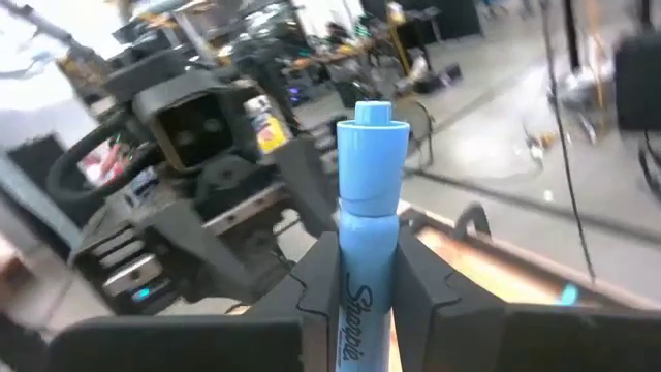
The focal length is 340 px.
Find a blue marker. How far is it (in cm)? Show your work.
Pixel: (373, 137)
Edge pixels: (339, 236), (397, 236)
Apparent size = 397 - 339 = 58 px
Actual size ≈ 1.6 cm
Depth = focal length * actual size / apparent size = 340 * 1.6 / 58 = 9.4 cm
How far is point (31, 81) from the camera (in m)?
4.576
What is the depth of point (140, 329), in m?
0.035
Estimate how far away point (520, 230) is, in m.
1.821
